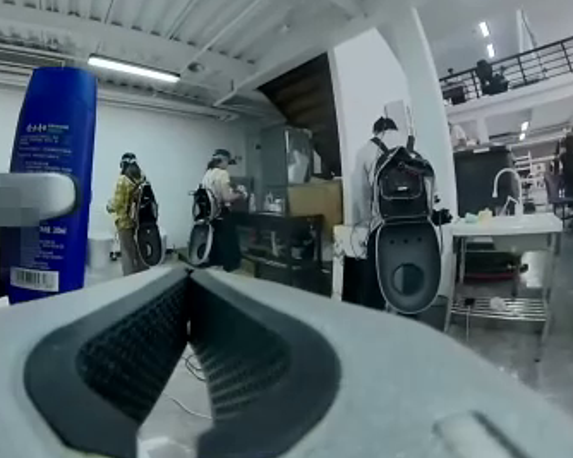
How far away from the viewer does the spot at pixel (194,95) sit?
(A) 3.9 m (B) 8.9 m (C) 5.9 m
A
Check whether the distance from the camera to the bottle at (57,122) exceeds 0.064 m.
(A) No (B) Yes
B
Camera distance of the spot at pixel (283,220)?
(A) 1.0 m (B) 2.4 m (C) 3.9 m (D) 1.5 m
B
